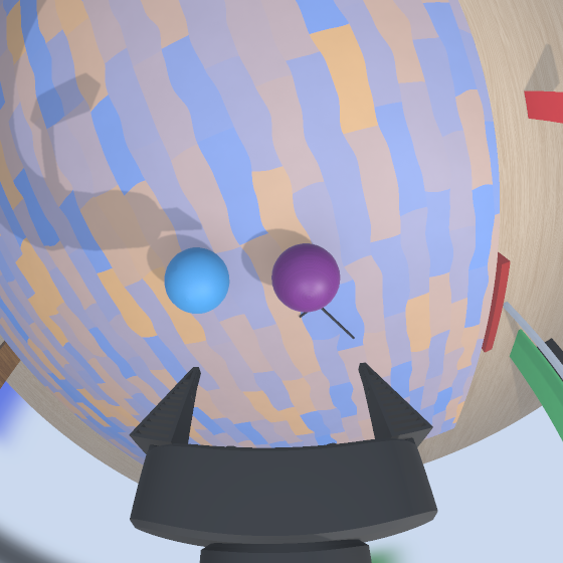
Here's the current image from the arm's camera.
The actual distance between the ball at (196, 280) and the spot at (287, 65) is close to 21.3 centimetres.
Given the spot at (99, 402) and the ball at (196, 280), the farther one from the lens is the spot at (99, 402).
Going straight from the spot at (342, 155) to the hex key at (334, 321) covers 19.5 centimetres.
The camera sees the hex key at (334, 321) at a depth of 32.6 centimetres.
The photo places the spot at (331, 188) at a depth of 24.6 centimetres.
